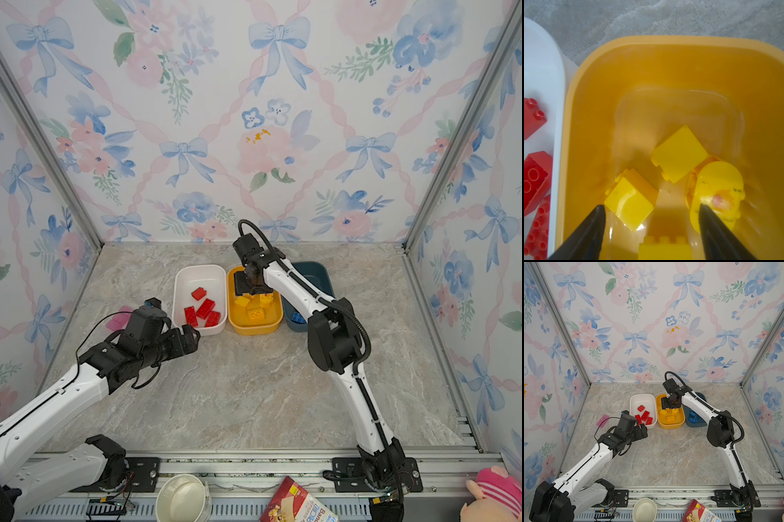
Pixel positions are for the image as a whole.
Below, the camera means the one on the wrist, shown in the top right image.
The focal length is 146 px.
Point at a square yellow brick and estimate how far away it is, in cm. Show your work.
Position in the image: (630, 202)
Endpoints: (616, 184), (648, 215)
Size in pixels = √((648 - 616)² + (215 - 184)²) = 45 px
Real size ≈ 3.9 cm
Distance from the camera = focal length × real size / size in pixels = 146 × 3.9 / 45 = 12.7 cm
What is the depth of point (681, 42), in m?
0.093
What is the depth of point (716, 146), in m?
0.151
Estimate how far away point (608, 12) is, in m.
0.165
